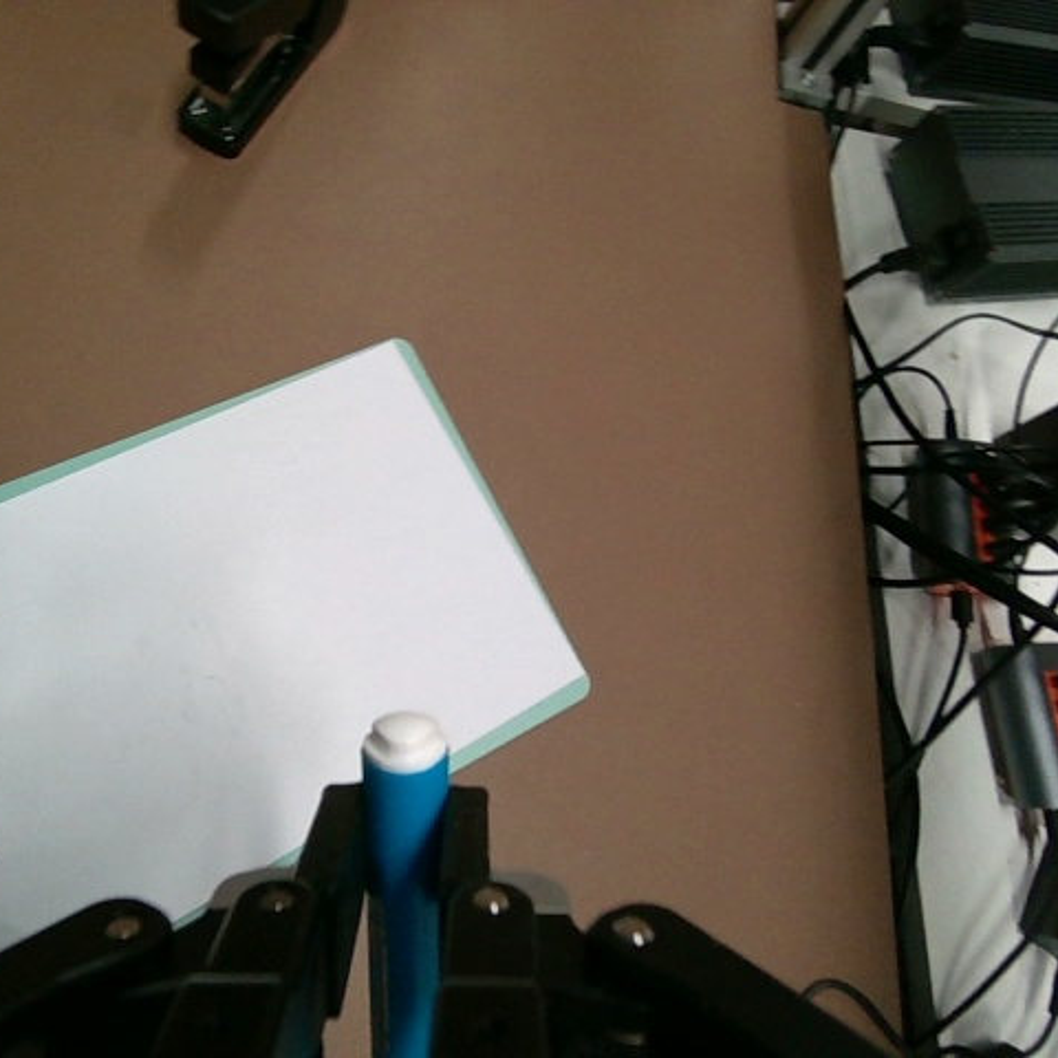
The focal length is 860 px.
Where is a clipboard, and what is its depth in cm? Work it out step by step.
Position in the image: (115, 662)
Edges: (117, 443), (286, 853)
Size in pixels = √((286 - 117)² + (853 - 443)²) = 443 px
True size ≈ 21.5 cm
Distance = focal length × true size / size in pixels = 860 × 21.5 / 443 = 41.7 cm
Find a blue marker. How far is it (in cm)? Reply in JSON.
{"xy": [404, 750], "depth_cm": 14.4}
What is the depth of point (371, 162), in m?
0.506
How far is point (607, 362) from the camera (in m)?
0.507
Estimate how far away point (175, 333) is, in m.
0.449
